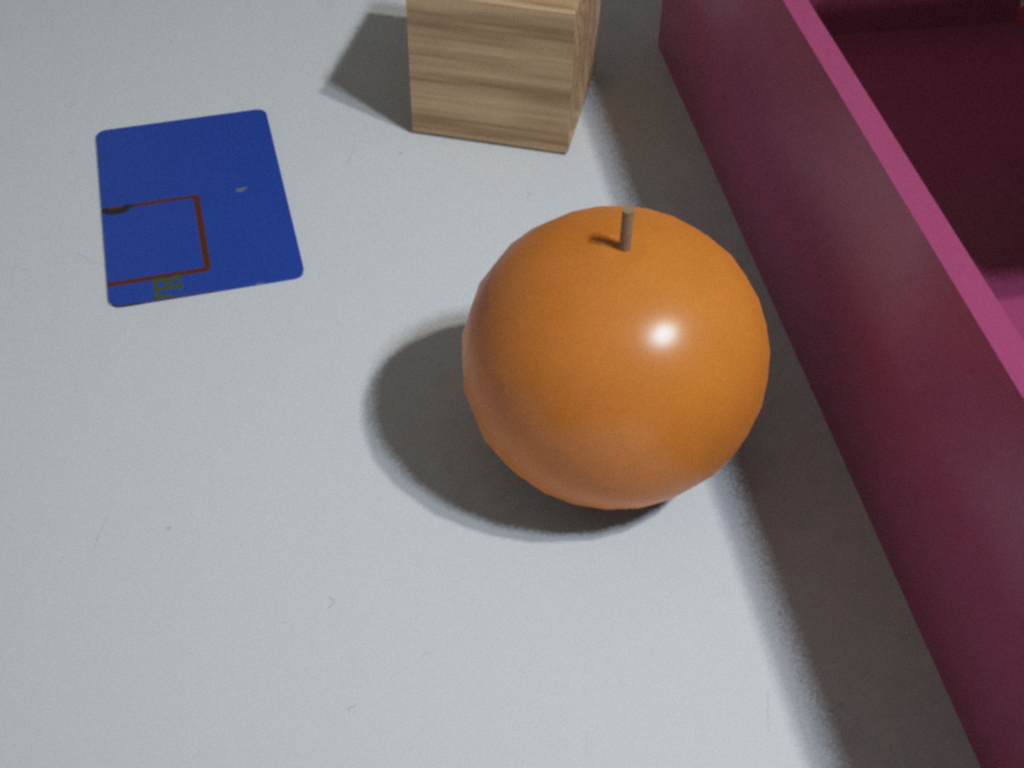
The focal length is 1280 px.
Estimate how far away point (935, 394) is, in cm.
26.2
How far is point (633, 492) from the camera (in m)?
0.28
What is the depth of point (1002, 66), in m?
0.44
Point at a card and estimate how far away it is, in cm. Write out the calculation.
Position in the image: (193, 208)
Edges: (102, 220), (284, 191)
Span in the image = sqrt((284 - 102)^2 + (220 - 191)^2) = 184 px
Real span: about 5.4 cm
Depth = focal length * real span / span in the image = 1280 * 5.4 / 184 = 37.6 cm
